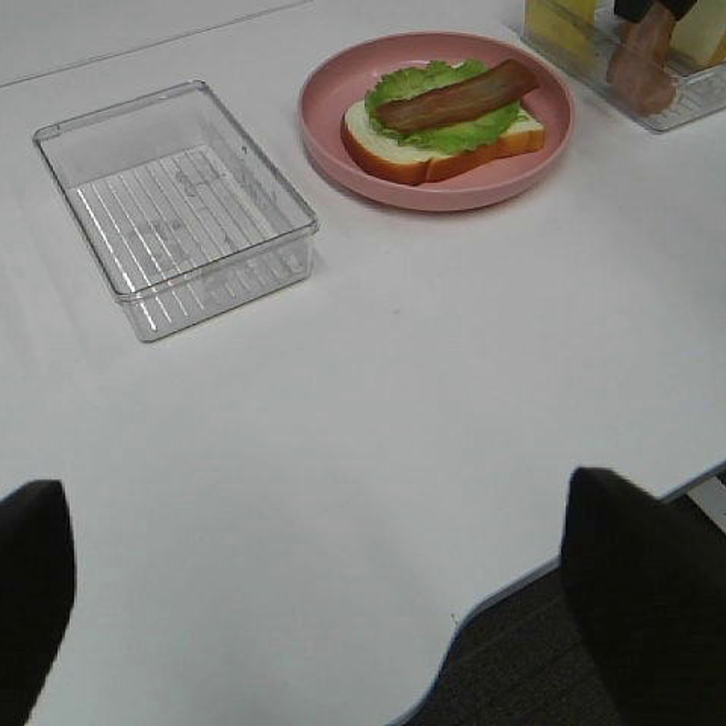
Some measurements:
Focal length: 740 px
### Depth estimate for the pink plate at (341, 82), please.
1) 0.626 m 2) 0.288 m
1

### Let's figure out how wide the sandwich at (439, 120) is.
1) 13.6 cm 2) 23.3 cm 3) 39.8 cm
1

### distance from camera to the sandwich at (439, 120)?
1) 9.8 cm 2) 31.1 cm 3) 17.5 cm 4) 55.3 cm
4

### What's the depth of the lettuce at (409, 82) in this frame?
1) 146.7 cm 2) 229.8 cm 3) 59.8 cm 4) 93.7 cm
3

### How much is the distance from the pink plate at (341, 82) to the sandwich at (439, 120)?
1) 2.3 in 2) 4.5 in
2

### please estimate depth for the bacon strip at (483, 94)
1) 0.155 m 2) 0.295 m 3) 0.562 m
3

